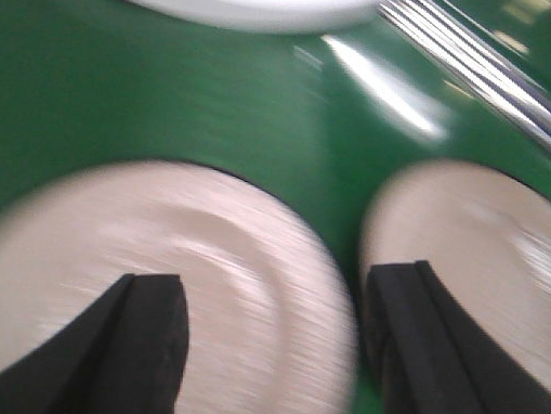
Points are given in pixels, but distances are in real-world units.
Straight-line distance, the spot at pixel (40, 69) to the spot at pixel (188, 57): 12.1 centimetres.
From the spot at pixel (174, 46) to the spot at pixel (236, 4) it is 6.6 centimetres.
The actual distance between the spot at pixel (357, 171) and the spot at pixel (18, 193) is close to 26.4 centimetres.
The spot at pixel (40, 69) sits 40.5 centimetres from the camera.
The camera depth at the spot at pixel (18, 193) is 35.3 centimetres.
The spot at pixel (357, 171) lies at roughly 46.0 centimetres from the camera.
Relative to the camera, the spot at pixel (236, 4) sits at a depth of 46.3 centimetres.
